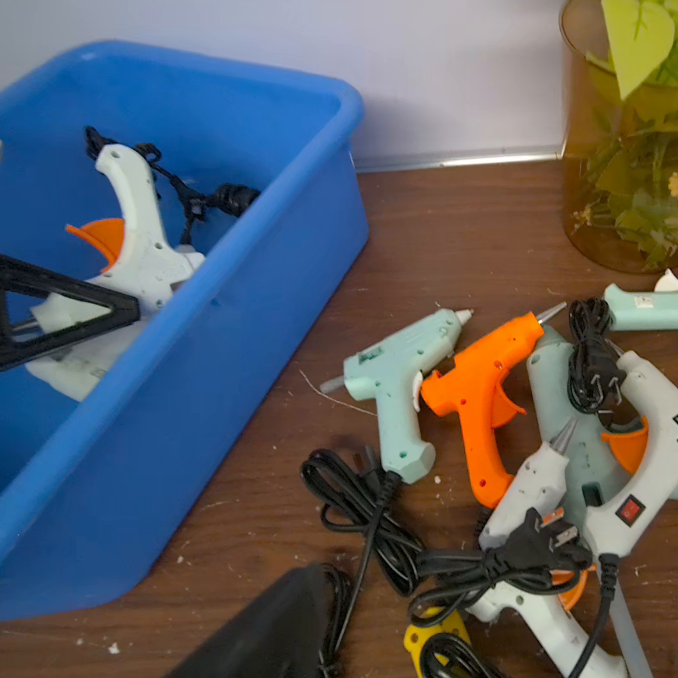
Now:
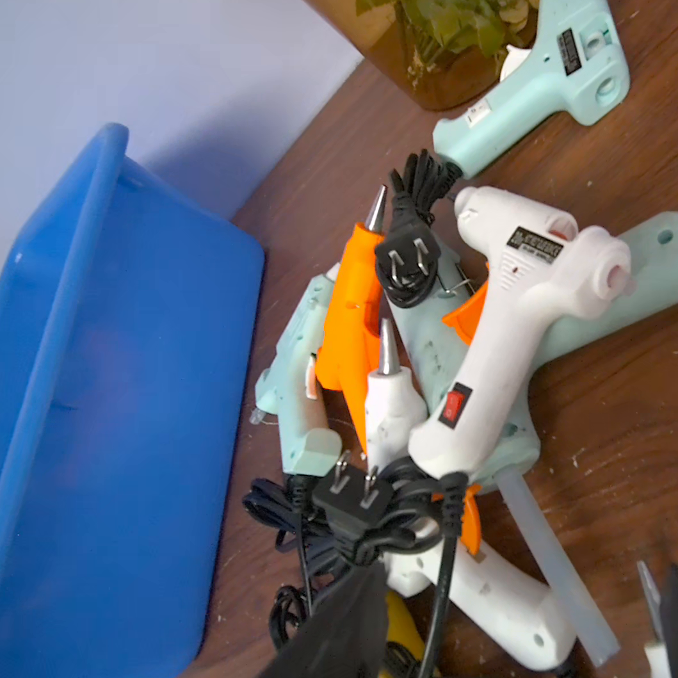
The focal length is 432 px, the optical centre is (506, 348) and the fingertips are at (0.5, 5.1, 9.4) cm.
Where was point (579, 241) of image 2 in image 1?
out of view
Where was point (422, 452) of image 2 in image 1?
[601, 531]
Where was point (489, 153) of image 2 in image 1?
[637, 328]
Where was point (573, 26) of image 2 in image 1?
out of view
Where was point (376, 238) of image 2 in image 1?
[540, 331]
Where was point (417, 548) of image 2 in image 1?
[541, 590]
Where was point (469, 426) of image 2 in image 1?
[638, 530]
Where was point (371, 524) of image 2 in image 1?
[538, 563]
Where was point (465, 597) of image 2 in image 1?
[558, 641]
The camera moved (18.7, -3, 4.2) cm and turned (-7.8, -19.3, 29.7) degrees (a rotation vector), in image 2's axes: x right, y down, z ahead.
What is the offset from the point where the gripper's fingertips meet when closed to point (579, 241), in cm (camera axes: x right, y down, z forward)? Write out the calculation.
In image 1: out of view, so can't triangulate
Depth ≈ 16.0 cm
Right of the camera ≈ 2.7 cm
Down from the camera ≈ -3.7 cm
From the fingertips = (right, down, depth) - fingertips = (2.7, -3.7, 16.0) - (0.5, 5.1, 9.4) = (2.2, -8.8, 6.6) cm
Would the fingertips close on that exact spot? no
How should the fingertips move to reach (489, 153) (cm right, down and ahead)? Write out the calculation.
In image 1: (637, 328)
Lens distortion: small
With the camera's turn undone = (637, 328) rotated by (7.8, 19.3, -29.7) degrees = (769, 144)
Shift in x = 769 - 489 = 280 px
Pixels from centre = 769 - 506 = 263 px
Depth = (focal length * move right - pixels from centre * move ahead) / shift = (432 * 18.7 - 263 * 4.2) / 280 = (8078.4 - 1104.6) / 280 = 6973.8 / 280 = 24.9 cm
Right of the camera ≈ -1.0 cm
Down from the camera ≈ -10.5 cm
From the fingertips = (right, down, depth) - fingertips = (-1.0, -10.5, 24.9) - (0.5, 5.1, 9.4) = (-1.5, -15.6, 15.5) cm
Would the fingertips close on that exact spot? no
